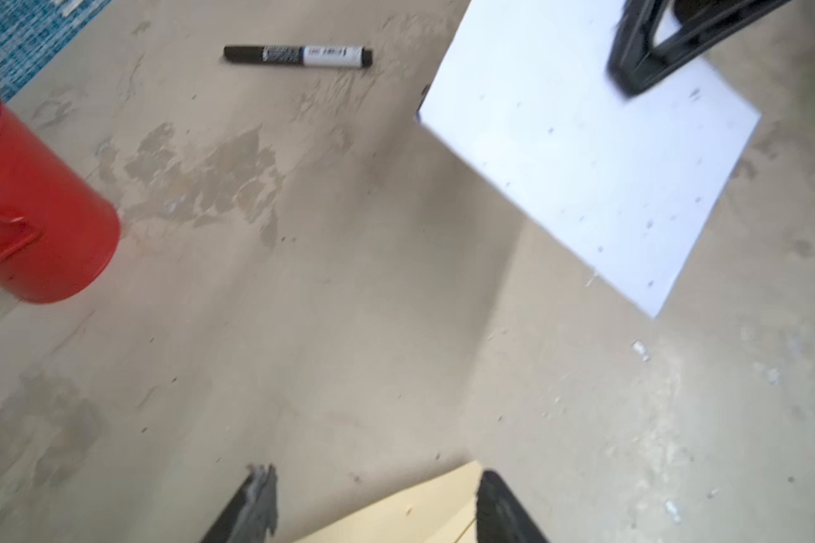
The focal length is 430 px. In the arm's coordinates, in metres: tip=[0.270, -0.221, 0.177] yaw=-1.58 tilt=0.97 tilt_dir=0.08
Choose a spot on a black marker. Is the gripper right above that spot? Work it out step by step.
Black marker: pixel (240, 53)
Going straight down, the gripper lands at: (414, 491)
Error right in the picture ≈ -0.145 m
Error up in the picture ≈ 0.337 m
Picture right, in the arm's axes = (cos(yaw), sin(yaw)) = (cos(-1.58), sin(-1.58)) = (-0.009, -1.000)
Picture up, in the arm's axes = (-sin(yaw), cos(yaw)) = (1.000, -0.009)
Move = error right × picture right + error up × picture up = -0.145 × (-0.009, -1.000) + 0.337 × (1.000, -0.009) = (0.338, 0.142) m
Target = tip + move = (0.270, -0.221) + (0.338, 0.142) = (0.608, -0.079) m
Length of the move = √(0.338² + 0.142²) = 0.367 m
Lined up (within 0.02 m)? 0.367 ≥ 0.02, so no
